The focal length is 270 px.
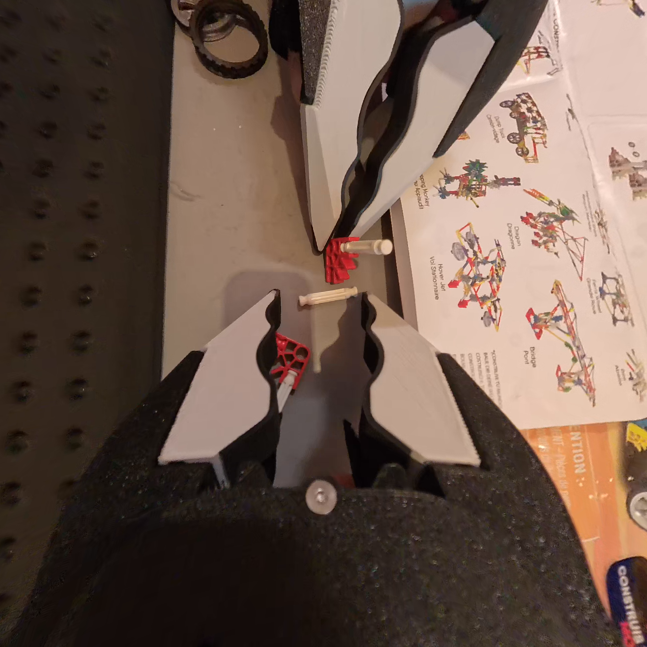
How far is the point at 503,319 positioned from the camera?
0.143 m

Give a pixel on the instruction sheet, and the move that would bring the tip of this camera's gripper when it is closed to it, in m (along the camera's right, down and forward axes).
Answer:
[525,280], offset (0.109, -0.009, -0.005)

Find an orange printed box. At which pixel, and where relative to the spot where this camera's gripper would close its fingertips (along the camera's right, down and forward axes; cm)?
(577, 490), offset (12.6, 9.8, -1.7)

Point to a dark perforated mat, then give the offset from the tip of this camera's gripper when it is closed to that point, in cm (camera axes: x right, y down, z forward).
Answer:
(70, 245), offset (-12.3, -2.3, -2.1)

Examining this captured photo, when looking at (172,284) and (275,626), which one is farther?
(172,284)

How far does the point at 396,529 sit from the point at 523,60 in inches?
10.22

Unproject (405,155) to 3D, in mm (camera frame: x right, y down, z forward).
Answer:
(37, -75, 121)

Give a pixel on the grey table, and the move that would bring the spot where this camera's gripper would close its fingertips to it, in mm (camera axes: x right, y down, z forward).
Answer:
(227, 175), offset (-58, -74, 10)

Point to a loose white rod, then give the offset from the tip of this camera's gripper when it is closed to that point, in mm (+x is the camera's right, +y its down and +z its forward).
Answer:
[327,296], offset (2, -1, 0)

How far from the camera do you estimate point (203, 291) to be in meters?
0.152

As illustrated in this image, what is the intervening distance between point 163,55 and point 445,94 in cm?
16.6

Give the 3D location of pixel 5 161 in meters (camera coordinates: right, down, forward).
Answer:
(-0.157, -0.080, 0.134)

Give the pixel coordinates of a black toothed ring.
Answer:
[227, 45]

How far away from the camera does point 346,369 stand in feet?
0.498

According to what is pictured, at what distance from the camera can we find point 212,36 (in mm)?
171

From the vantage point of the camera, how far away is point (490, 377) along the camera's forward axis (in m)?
0.139

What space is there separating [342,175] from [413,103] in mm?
37

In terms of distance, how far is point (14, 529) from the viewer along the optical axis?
0.373 ft

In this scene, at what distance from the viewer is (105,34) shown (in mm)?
147

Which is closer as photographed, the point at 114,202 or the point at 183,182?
the point at 114,202

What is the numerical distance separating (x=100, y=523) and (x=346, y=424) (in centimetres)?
11.2

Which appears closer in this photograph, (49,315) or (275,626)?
(275,626)

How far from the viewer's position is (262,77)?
17.2cm
